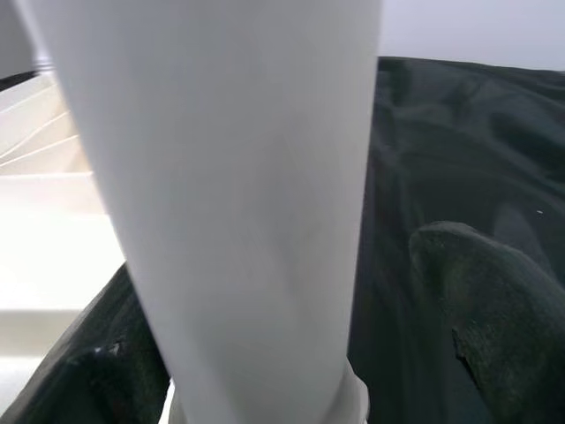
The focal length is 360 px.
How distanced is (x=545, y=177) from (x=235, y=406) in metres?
0.300

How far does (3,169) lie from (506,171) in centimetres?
39.0

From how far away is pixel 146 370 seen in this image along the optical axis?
6.1 cm

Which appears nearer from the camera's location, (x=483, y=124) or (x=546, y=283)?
(x=546, y=283)

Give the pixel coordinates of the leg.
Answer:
[239,195]

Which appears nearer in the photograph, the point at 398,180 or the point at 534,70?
the point at 398,180

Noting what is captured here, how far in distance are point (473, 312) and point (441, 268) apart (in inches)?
0.58

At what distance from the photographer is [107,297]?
64mm

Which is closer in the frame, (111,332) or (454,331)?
(111,332)

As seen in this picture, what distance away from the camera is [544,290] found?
0.062 meters

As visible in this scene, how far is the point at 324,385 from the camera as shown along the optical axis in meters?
0.074

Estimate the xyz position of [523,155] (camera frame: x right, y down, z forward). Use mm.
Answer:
(203, -43, 303)

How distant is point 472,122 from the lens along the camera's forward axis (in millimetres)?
357

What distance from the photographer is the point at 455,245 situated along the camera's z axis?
0.257 feet

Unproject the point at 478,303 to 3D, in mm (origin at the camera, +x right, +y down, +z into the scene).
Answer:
(39, 19, 72)

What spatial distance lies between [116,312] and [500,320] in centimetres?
7.0

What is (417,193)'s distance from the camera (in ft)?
0.834

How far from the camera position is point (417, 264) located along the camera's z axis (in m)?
0.101
